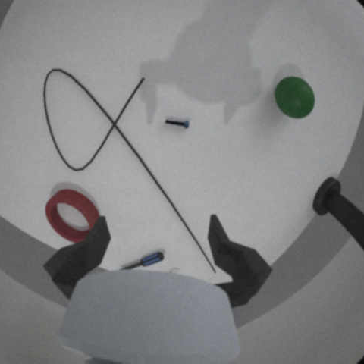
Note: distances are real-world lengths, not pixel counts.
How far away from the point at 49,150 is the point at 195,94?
8.72 inches

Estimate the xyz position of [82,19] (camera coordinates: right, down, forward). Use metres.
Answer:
(-0.124, -0.217, 0.109)

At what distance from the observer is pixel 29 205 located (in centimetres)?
22.0

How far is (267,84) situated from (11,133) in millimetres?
411

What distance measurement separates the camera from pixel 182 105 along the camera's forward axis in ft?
0.598

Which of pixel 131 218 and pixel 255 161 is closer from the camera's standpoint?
pixel 255 161

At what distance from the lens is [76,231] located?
24.6 cm

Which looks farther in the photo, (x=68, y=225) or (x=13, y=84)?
(x=68, y=225)

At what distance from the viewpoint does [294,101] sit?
0.465 ft

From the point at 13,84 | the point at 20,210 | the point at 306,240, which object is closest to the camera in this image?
the point at 13,84

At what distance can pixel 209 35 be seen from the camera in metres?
0.143

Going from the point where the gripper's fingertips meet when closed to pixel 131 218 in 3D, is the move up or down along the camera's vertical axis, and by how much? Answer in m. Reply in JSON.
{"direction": "down", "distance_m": 0.025}

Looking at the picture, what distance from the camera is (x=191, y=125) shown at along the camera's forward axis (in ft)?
0.637

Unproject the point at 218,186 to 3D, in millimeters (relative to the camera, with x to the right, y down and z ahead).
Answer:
(54, 6, 235)

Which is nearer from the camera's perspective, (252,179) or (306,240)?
(252,179)

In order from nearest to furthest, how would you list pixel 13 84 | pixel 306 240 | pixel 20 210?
1. pixel 13 84
2. pixel 20 210
3. pixel 306 240

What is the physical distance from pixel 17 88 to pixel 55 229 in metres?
0.254

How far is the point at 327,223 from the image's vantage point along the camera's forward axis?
166.4cm

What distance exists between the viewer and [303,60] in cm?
15.5

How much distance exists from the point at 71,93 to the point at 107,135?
3.15 inches

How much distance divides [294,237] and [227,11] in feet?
1.500

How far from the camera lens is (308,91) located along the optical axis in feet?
0.425

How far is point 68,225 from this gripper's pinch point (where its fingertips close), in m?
0.238

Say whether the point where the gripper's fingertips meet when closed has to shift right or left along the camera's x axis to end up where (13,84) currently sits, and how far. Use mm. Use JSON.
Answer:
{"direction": "left", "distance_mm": 247}

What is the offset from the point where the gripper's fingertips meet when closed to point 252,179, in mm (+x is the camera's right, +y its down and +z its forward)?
(126, -38, 122)

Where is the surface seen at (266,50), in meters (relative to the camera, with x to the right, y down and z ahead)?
(0.121, -0.179, 0.152)

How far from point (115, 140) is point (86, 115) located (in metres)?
0.052
